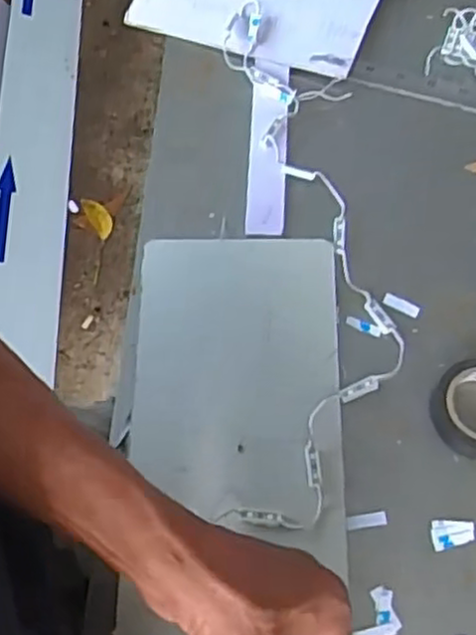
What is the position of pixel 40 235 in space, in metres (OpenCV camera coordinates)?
(-0.457, -0.190, 1.638)

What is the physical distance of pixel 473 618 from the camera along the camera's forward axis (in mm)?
443

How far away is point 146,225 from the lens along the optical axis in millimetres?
535

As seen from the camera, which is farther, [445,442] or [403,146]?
[403,146]

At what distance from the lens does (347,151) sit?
55.7 centimetres

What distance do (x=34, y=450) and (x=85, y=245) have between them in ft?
3.67

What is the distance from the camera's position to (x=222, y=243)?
21.05 inches

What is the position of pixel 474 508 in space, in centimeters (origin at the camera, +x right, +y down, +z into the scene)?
(14.7, 11.8, 46.5)

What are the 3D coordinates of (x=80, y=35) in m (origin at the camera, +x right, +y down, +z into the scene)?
(-0.355, -0.638, 1.587)

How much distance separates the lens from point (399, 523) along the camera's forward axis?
464mm

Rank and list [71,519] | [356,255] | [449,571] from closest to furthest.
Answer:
[71,519] < [449,571] < [356,255]

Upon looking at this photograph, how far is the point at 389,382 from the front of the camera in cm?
49.2

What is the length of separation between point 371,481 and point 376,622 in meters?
0.08

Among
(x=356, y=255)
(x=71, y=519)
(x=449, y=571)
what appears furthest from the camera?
(x=356, y=255)

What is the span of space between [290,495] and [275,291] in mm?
143

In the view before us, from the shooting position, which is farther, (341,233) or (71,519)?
(341,233)

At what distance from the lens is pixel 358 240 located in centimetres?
53.2

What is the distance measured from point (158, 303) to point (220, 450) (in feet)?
0.38

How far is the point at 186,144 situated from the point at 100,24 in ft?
3.94

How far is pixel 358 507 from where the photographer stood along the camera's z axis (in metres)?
0.47

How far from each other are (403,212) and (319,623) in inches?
12.05

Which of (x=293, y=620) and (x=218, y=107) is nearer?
(x=293, y=620)

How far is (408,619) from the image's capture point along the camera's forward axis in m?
0.44
